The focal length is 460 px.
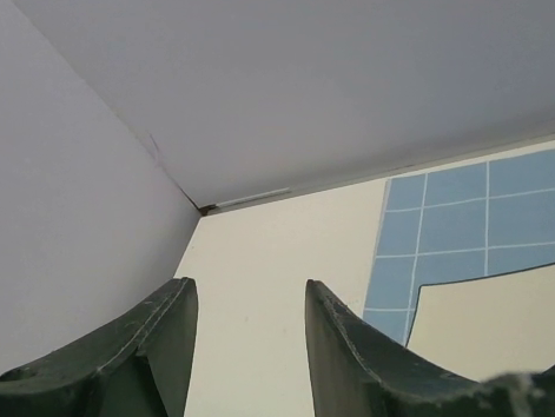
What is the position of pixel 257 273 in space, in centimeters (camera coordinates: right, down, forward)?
(-3.1, 10.2, 71.5)

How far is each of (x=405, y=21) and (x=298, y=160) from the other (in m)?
0.288

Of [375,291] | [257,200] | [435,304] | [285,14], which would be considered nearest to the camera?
[435,304]

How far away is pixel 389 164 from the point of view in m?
0.749

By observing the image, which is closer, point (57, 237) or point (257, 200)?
point (57, 237)

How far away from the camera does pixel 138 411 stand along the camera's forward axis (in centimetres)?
7.7

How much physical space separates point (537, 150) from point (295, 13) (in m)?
0.364

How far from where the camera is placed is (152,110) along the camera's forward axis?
794 mm

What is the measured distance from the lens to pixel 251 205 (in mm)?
878

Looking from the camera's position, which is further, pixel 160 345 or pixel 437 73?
pixel 437 73

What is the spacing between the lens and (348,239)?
669 mm

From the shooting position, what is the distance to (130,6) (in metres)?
0.661

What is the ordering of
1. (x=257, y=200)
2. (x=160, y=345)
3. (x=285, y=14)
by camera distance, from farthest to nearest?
(x=257, y=200)
(x=285, y=14)
(x=160, y=345)

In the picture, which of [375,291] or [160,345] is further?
[375,291]

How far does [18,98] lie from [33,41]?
0.101m

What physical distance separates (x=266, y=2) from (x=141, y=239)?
1.492ft

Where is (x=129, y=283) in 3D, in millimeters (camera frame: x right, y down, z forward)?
(-259, 130, 789)

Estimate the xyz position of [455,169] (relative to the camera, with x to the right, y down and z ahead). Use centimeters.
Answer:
(25.1, -5.5, 66.2)

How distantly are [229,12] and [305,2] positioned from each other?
10.7cm

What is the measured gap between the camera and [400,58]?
2.058ft

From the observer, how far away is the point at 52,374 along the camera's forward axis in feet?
0.223

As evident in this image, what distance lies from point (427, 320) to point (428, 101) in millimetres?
317

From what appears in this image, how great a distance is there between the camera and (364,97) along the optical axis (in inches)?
26.90
